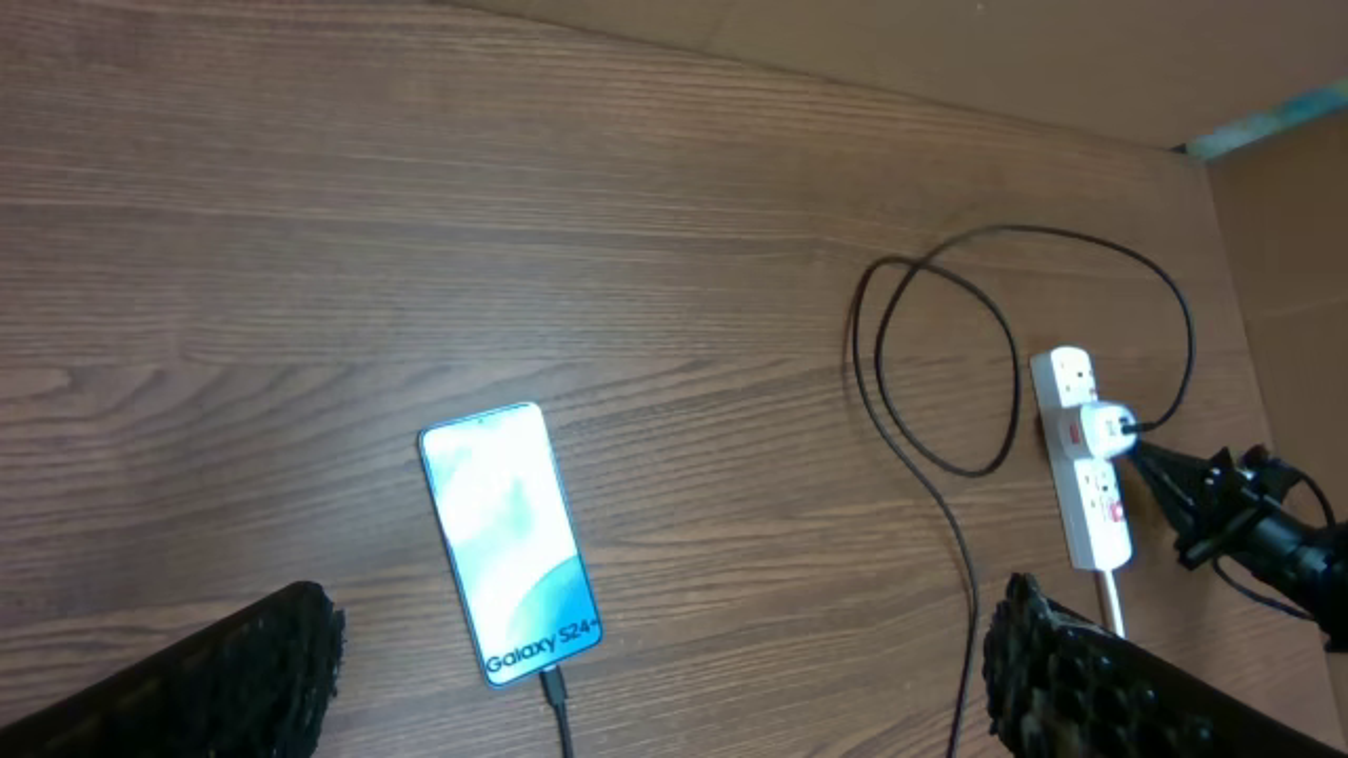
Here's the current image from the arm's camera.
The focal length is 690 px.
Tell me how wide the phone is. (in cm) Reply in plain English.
The breadth of the phone is about 7.3 centimetres.

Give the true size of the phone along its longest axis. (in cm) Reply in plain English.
The actual length of the phone is close to 15.7 centimetres.

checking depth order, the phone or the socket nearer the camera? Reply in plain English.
Looking at the phone and the socket, the camera sits closer to the phone.

